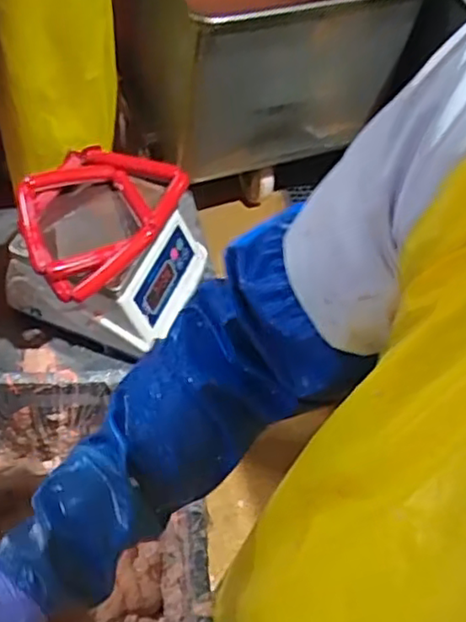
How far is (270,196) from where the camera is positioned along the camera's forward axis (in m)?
2.165

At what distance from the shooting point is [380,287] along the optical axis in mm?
355

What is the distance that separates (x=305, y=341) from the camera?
421 mm

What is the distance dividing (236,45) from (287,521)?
135.8cm

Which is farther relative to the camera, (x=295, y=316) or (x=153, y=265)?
(x=153, y=265)

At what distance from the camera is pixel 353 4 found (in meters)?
1.635

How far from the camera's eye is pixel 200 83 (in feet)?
5.239

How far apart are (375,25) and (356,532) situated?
5.425 feet

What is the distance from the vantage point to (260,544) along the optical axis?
0.469 meters

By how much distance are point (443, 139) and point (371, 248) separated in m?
0.068

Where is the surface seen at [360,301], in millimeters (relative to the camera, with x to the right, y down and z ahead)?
(70, -4, 373)

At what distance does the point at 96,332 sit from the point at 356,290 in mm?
626

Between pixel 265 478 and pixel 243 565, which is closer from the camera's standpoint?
pixel 243 565

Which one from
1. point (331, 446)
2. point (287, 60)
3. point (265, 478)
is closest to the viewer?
point (331, 446)

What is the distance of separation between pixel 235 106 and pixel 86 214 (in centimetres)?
87.9

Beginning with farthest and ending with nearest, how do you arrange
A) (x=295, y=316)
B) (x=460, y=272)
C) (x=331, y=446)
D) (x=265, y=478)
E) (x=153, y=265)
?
(x=153, y=265) → (x=265, y=478) → (x=295, y=316) → (x=331, y=446) → (x=460, y=272)

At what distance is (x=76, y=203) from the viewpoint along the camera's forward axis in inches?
37.71

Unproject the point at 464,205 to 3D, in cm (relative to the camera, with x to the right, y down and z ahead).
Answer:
(9.3, -4.1, 28.0)

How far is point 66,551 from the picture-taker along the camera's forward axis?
425mm

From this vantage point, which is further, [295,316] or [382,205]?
[295,316]

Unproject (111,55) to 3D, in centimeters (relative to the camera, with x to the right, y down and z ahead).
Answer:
(-29.1, -59.3, 157.9)

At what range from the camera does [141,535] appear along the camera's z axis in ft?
1.518

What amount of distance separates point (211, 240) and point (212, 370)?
1654 millimetres
